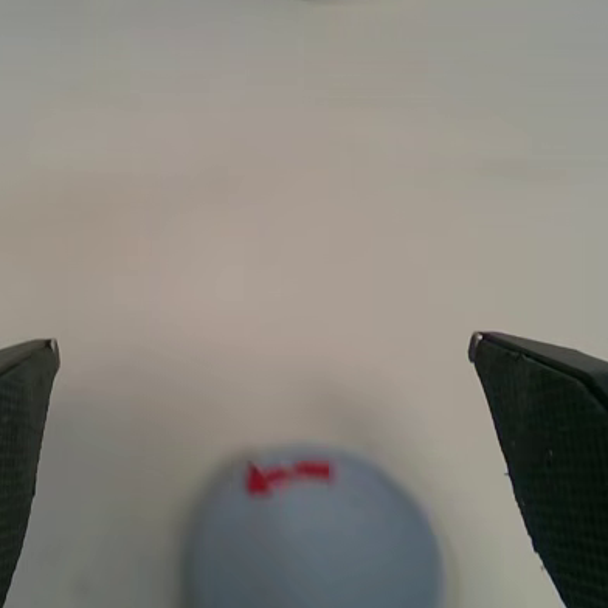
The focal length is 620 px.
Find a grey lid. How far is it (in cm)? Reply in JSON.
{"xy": [315, 570], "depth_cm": 12.6}
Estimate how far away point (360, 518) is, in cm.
13.4
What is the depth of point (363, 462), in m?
0.144
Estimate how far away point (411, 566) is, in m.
0.125
